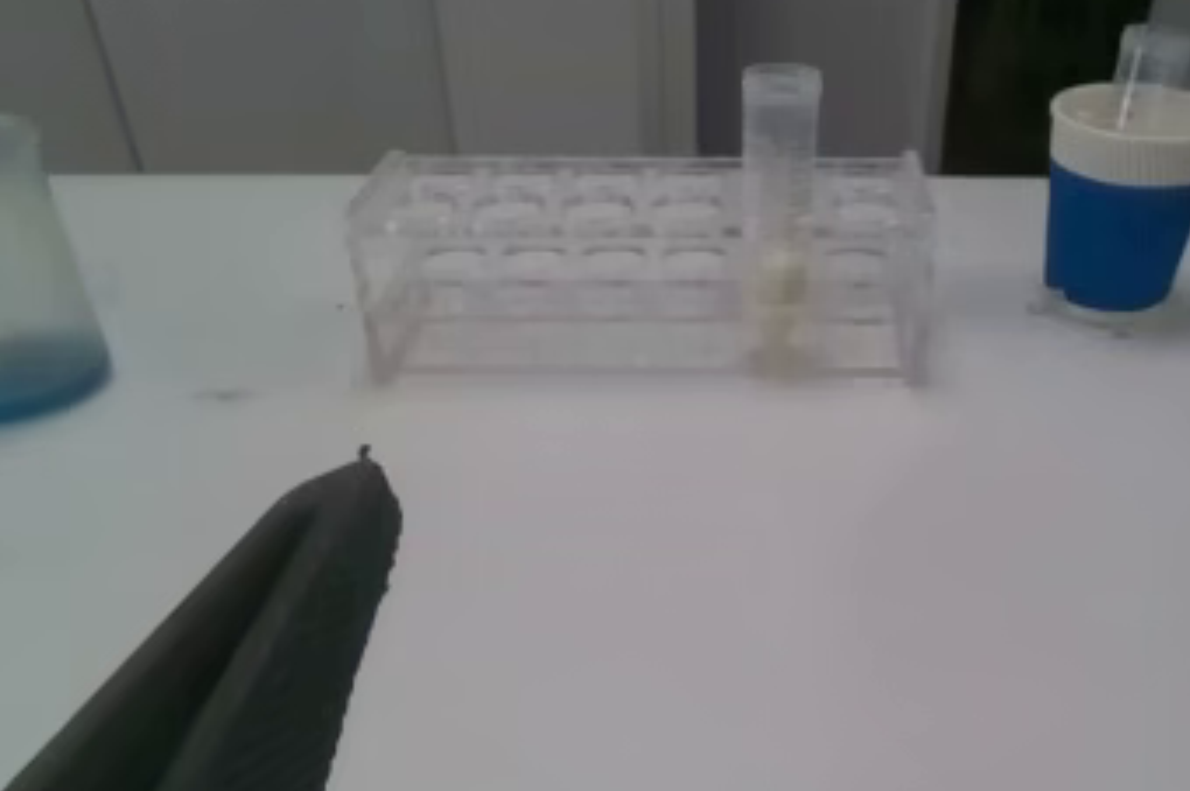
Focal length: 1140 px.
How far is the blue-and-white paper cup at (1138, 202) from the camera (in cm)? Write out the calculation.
Actual span ≈ 9.4 cm
Opposite edges: (1134, 308), (1143, 91)
Span in pixels = √((1143 - 1134)² + (308 - 91)²) = 217 px
Distance from the camera = focal length × actual span / span in pixels = 1140 × 9.4 / 217 = 49.4 cm
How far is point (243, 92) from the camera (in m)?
1.342
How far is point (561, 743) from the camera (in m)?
0.328
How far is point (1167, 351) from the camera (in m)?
0.503
